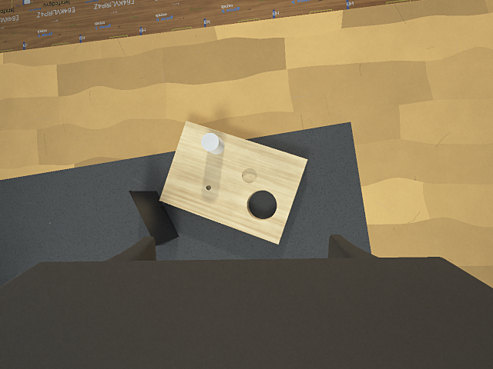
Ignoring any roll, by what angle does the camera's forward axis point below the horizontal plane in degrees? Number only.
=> 81
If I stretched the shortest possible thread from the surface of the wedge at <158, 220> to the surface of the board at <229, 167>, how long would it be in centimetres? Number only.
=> 0.4
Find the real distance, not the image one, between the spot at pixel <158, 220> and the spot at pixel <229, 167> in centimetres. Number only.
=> 11.2
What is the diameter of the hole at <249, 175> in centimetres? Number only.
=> 1.9
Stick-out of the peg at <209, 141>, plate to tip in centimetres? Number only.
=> 3.2
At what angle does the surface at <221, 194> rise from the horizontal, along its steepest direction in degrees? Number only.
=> 0
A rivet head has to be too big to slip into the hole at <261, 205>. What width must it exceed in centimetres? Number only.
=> 3.8
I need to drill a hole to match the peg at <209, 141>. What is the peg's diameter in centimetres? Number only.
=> 2.2
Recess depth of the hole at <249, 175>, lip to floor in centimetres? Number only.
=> 0.4
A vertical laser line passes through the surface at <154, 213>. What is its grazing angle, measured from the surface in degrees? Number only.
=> 0
